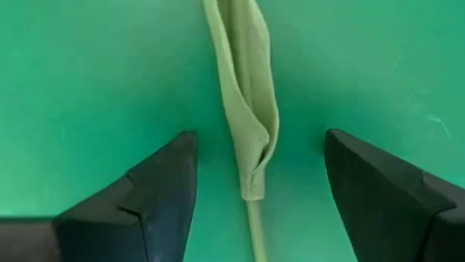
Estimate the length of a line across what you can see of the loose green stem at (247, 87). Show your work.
Physical size ≈ 1.6 cm
Opposite edges: (221, 94), (272, 82)
Size in the image = √((272 − 221)² + (94 − 82)²) = 52 px
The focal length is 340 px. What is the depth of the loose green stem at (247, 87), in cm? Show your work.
Depth = focal length × physical size ÷ size in the image = 340 × 1.6 ÷ 52 = 10.5 cm
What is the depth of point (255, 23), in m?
0.102
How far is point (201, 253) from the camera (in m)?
0.113
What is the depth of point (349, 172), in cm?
8.7
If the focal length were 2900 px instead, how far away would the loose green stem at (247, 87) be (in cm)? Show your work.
Depth = focal length × physical size ÷ size in the image = 2900 × 1.6 ÷ 52 = 89.2 cm
